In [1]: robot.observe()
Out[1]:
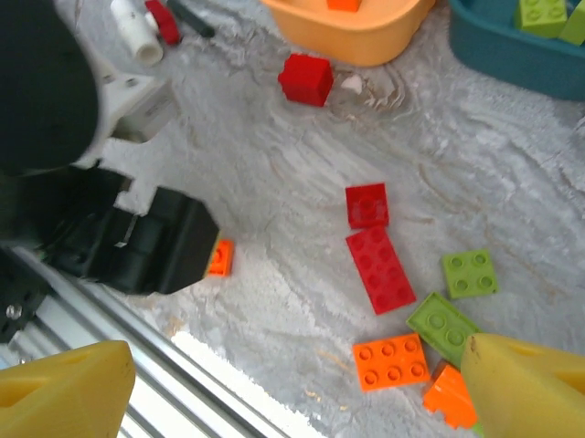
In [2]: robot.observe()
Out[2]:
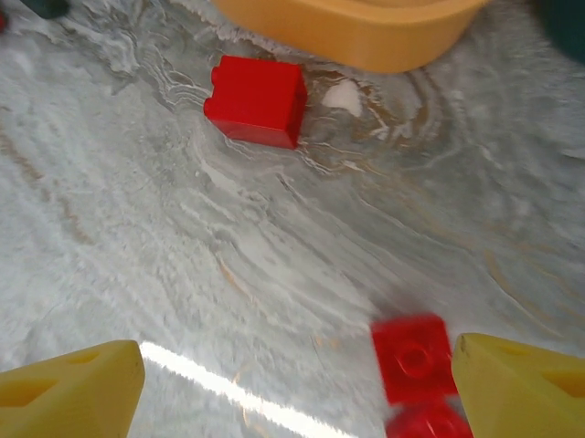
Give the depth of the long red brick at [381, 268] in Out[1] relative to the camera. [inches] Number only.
10.6

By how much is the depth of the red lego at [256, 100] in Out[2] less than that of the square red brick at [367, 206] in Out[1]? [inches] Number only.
4.7

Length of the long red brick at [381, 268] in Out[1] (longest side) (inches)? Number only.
2.5

